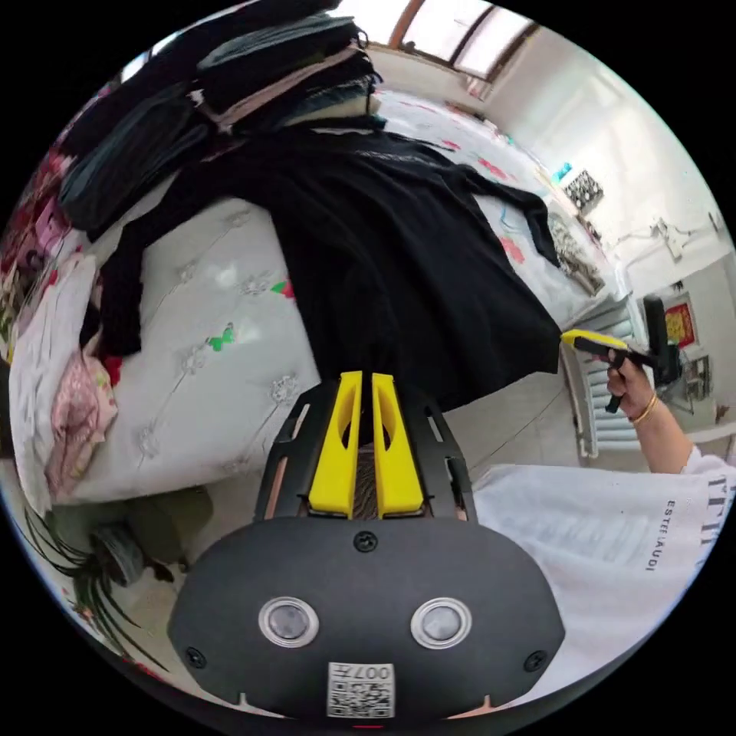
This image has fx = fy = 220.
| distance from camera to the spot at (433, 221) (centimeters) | 28.9 |
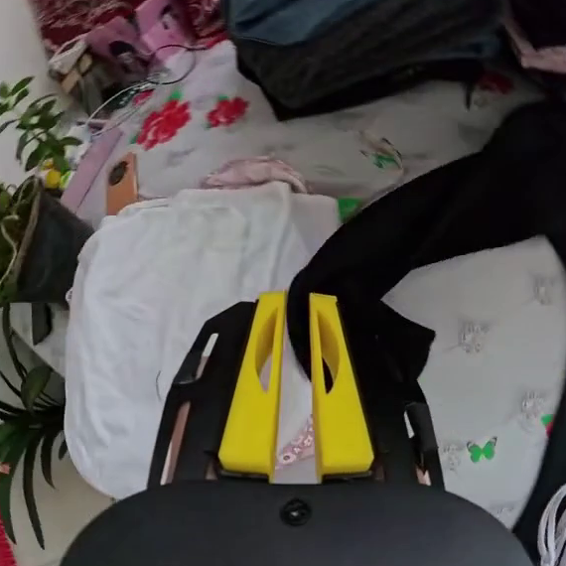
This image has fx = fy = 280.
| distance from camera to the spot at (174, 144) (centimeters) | 48.8 |
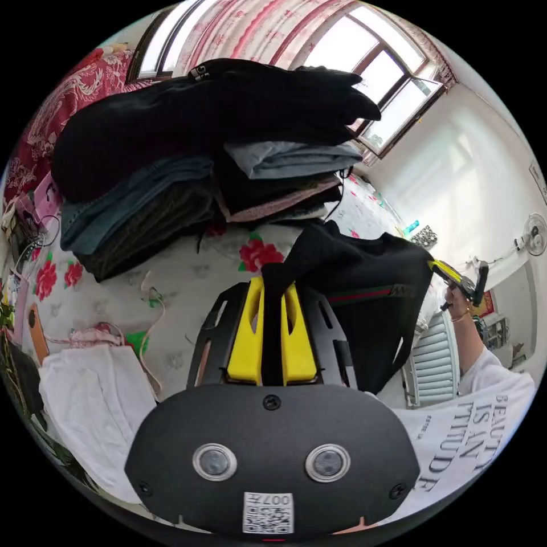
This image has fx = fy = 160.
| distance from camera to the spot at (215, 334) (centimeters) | 7.5 |
